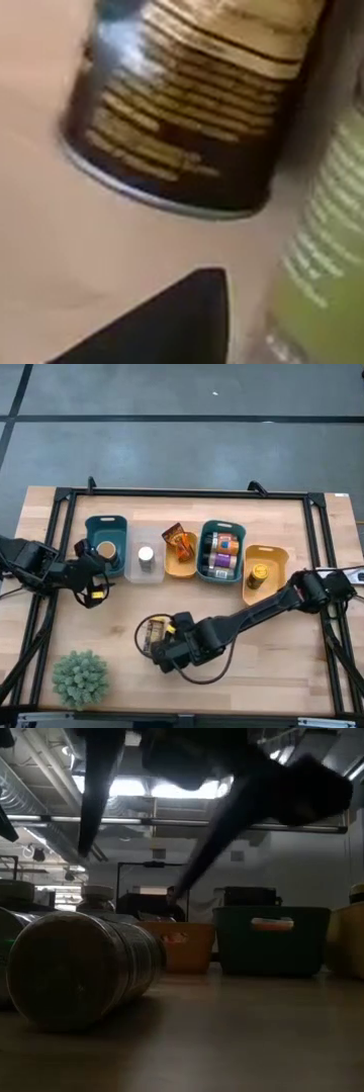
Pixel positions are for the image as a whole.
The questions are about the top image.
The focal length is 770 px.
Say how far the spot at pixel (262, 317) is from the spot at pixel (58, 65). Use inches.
~4 in
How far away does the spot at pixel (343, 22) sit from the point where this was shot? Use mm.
~177 mm
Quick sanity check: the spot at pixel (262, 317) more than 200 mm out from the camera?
No
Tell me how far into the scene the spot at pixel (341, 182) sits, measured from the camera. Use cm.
~14 cm
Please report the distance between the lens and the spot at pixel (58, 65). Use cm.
~22 cm
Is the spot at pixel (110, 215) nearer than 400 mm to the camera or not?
Yes
